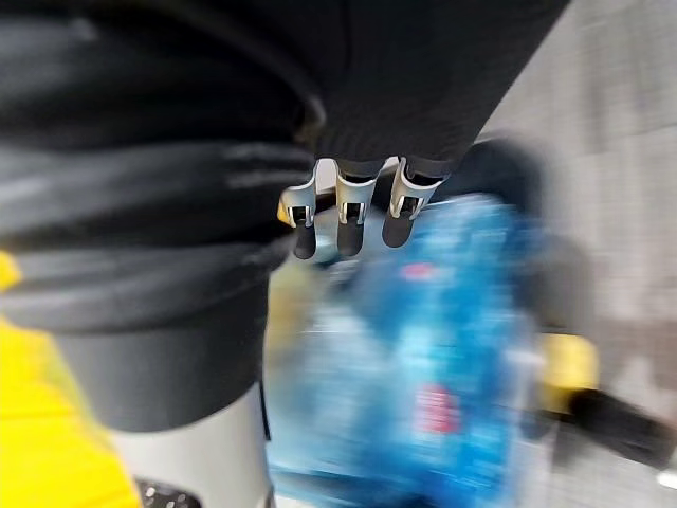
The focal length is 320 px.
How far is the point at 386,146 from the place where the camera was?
0.078 metres

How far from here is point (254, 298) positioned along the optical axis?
6.3 cm

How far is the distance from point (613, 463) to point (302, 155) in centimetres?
61.4

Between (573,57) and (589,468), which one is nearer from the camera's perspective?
(589,468)

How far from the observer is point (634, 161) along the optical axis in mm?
521

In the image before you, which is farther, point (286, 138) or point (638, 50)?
point (638, 50)

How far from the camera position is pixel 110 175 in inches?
1.64

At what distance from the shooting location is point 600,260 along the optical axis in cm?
51.3

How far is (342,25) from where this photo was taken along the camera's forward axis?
0.044 metres

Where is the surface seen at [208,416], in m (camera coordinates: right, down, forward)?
(-0.023, 0.029, 0.062)

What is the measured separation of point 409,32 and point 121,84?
0.040 meters

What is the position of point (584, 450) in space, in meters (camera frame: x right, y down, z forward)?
(0.367, 0.263, 0.451)

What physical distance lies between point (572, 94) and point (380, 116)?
78.7cm

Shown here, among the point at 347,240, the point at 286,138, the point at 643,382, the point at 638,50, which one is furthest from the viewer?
the point at 638,50

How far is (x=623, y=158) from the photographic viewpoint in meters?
0.532

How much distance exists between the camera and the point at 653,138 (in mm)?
511

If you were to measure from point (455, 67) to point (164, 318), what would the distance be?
0.216 ft
